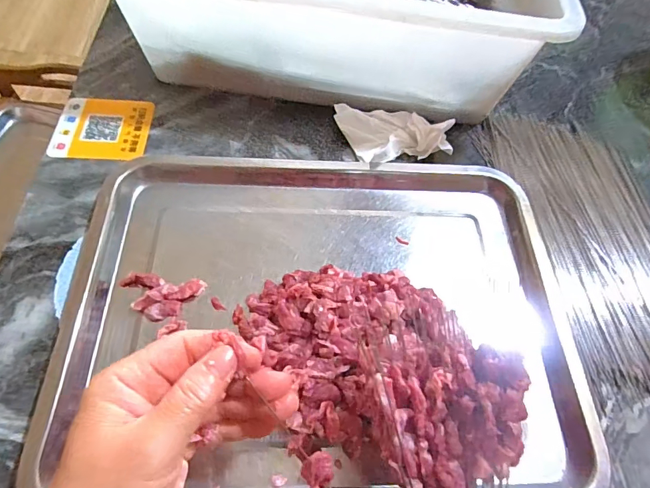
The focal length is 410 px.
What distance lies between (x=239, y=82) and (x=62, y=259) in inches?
10.01

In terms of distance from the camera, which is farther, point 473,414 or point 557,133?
point 557,133

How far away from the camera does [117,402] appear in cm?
20.0

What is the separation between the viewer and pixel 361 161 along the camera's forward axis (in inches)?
16.46

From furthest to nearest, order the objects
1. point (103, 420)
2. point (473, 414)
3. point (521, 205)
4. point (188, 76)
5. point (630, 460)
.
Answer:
1. point (188, 76)
2. point (521, 205)
3. point (630, 460)
4. point (473, 414)
5. point (103, 420)

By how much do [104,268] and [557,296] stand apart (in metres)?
0.385

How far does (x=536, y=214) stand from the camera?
15.78 inches

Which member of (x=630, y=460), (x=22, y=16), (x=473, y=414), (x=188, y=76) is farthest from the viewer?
(x=22, y=16)

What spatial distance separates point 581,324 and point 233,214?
1.044ft

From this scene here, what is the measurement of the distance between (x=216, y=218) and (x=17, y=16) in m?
2.063

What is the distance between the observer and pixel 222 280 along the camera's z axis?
1.147 feet

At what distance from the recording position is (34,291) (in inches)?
13.10

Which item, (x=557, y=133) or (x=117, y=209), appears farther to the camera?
(x=557, y=133)

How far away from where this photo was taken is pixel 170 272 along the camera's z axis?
1.137 feet

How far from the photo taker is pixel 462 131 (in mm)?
469

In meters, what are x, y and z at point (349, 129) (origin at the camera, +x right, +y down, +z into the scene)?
(0.026, -0.121, 0.435)

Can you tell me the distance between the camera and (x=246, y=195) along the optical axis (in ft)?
1.269

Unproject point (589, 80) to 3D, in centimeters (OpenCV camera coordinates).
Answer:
(35.2, -21.8, 54.8)

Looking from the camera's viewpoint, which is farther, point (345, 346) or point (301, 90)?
point (301, 90)

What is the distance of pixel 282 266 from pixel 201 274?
6.9cm

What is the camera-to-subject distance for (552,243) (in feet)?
1.272

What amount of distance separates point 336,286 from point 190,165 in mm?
182

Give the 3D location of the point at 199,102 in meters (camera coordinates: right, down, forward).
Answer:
(-0.140, -0.157, 0.456)
